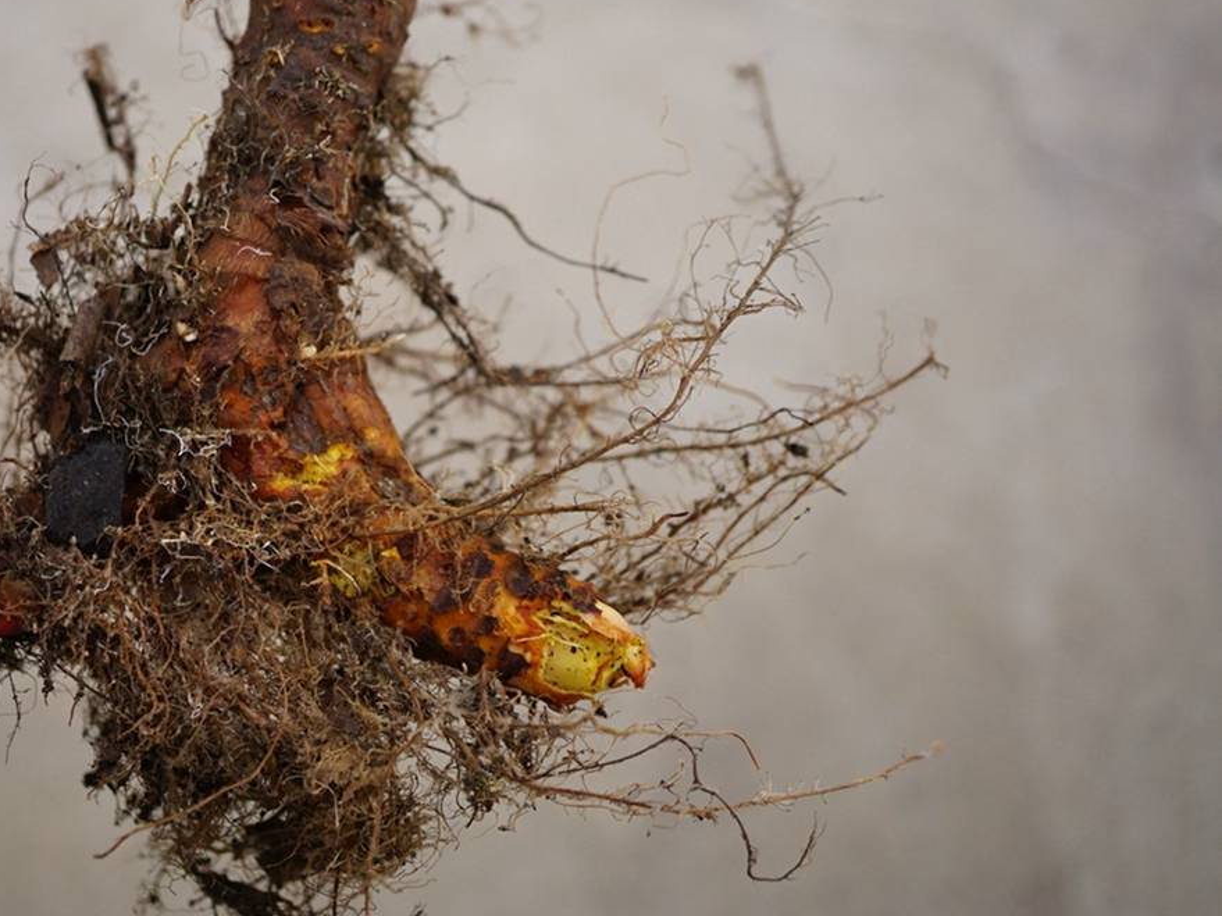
Query: Less than 20 in between the lens and pixel column 1133, row 756?
Result: yes
Query: How much distance separates the camera from the black charred fragment?
Result: 9.2 in
Query: What distance separates the thick woody root at column 309, row 321 from the camera?
Result: 9.5 in
Query: Which of pixel column 1162, row 745 or pixel column 220, row 617 is the shorter distance from the camera?
Result: pixel column 220, row 617
